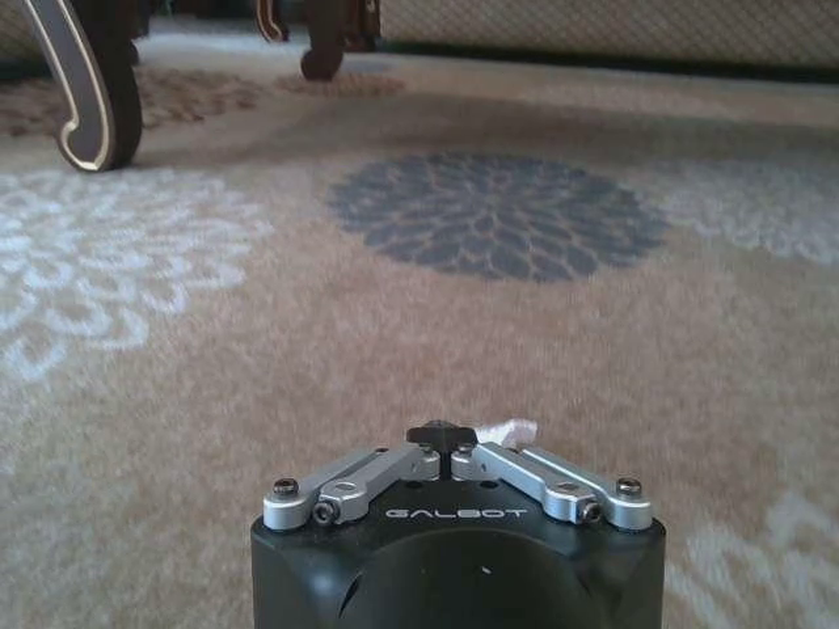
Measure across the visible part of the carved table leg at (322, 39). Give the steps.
Real size: about 7.1 cm
Edges: (310, 39), (342, 41)
Size in the image = sqrt((342 - 310)^2 + (41 - 39)^2) = 32 px
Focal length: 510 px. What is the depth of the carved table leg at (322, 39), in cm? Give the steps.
Distance = focal length * real size / size in the image = 510 * 7.1 / 32 = 113.2 cm
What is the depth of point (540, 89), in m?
1.17
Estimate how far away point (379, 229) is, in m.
0.51
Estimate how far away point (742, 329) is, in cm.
38.4
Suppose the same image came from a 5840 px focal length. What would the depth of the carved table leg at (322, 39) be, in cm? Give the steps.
Distance = focal length * real size / size in the image = 5840 * 7.1 / 32 = 1295.8 cm
